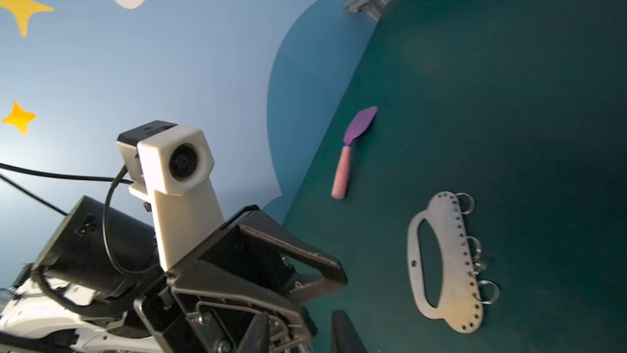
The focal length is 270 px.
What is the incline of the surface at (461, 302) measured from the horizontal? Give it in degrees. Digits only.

4

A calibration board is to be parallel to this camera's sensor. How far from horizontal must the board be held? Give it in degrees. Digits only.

64

